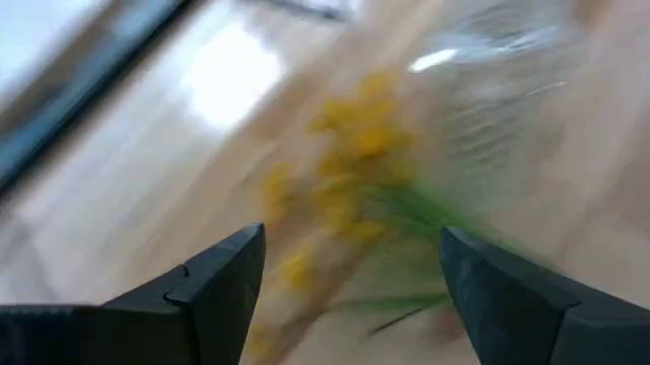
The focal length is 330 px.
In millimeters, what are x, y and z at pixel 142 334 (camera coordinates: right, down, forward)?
(-27, 22, 48)

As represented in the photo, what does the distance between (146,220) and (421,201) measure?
25.3cm

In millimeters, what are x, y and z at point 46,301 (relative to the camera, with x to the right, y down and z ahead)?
(-268, 111, 311)

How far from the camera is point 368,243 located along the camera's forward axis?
0.229 m

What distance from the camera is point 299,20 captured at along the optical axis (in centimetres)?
36.5

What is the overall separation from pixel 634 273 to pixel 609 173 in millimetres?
59

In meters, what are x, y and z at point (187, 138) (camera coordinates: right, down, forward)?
(-0.146, -0.050, 0.343)

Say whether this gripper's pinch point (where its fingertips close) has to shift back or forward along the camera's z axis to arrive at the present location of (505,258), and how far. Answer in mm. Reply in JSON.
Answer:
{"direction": "back", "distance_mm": 29}

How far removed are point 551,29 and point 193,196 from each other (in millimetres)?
330

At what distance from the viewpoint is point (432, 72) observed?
10.78 inches

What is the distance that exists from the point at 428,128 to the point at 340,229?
10.2cm

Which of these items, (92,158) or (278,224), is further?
(92,158)

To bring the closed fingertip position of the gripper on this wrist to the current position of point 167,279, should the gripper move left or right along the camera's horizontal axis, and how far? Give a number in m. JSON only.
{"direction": "left", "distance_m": 0.044}

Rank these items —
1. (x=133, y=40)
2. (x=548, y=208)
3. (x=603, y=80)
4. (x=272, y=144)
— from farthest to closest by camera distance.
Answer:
(x=133, y=40) > (x=272, y=144) > (x=603, y=80) > (x=548, y=208)

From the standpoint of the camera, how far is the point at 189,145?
33.7 cm

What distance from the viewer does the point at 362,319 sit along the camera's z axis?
8.24 inches

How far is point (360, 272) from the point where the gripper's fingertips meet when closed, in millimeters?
120

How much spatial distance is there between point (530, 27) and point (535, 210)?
156 mm

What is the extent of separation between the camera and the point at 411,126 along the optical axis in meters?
0.258

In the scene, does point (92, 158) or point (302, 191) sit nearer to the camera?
point (302, 191)

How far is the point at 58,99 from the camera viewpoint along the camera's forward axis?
0.434 meters

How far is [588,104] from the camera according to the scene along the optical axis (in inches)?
8.61

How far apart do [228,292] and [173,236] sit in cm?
24.4

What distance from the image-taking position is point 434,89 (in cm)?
26.6

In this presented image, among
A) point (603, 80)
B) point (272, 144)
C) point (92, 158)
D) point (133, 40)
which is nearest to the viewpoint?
point (603, 80)

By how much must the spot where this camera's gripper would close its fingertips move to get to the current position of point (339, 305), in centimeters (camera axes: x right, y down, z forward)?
(-0.2, 6.1, 10.8)
